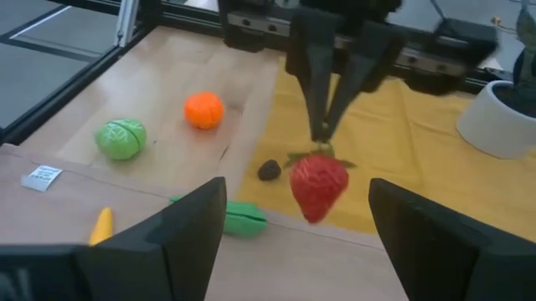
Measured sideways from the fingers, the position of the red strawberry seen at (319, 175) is 1.6 centimetres right.
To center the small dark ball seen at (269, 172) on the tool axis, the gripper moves 0.7 centimetres left and 8.2 centimetres down.
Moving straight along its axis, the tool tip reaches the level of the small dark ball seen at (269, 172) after 19.4 centimetres.
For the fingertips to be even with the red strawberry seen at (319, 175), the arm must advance 2.9 centimetres.
